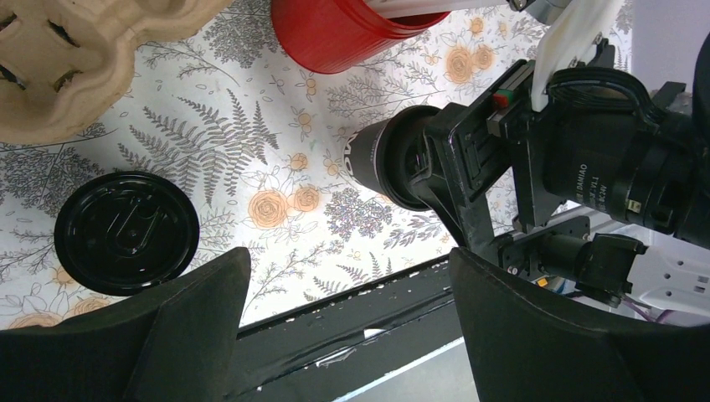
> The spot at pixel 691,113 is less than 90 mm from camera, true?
no
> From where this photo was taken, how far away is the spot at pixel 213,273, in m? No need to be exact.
The distance between the lens and the spot at pixel 213,273 is 0.11 m.
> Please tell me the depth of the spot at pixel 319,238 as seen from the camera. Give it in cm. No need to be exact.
Along the camera's viewing axis, the spot at pixel 319,238 is 39 cm out.
